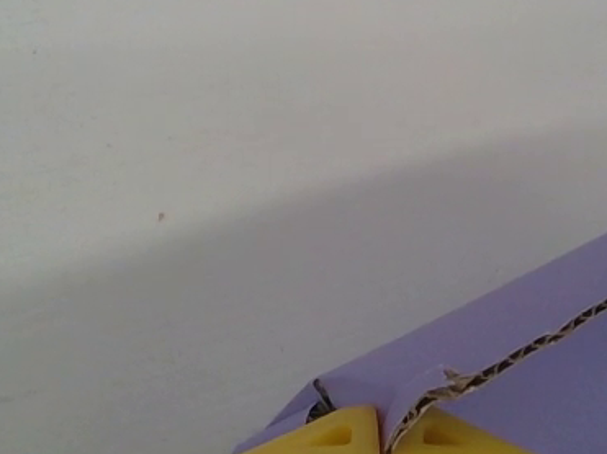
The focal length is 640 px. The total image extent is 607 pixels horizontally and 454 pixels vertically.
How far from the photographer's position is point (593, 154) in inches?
11.42

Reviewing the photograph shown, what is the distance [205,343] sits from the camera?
0.711 feet

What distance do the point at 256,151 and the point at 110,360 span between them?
0.10m

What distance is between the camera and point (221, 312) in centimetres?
22.2

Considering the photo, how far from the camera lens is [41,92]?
248mm

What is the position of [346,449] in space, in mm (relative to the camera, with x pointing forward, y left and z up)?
(77, -5, -27)

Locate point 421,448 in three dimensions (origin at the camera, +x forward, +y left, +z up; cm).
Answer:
(7.7, -1.4, -2.7)

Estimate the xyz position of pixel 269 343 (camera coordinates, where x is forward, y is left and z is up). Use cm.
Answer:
(22.1, 1.1, -3.9)

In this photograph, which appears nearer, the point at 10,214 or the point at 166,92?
the point at 10,214

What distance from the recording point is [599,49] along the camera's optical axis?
12.83 inches

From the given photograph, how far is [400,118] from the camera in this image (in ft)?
0.91

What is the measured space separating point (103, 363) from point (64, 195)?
0.205 ft

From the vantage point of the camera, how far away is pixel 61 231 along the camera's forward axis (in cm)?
22.5

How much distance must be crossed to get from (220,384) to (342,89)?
13.7 centimetres

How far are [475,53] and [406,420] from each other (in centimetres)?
26.0

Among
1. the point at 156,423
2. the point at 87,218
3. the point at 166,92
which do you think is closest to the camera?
the point at 156,423

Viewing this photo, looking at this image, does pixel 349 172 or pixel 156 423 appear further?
pixel 349 172

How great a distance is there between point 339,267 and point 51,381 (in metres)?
0.10

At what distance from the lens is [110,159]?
9.48 inches

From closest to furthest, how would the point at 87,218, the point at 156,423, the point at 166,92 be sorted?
the point at 156,423
the point at 87,218
the point at 166,92

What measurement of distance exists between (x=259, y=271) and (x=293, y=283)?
1.3 cm

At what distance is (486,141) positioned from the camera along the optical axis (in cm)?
28.1
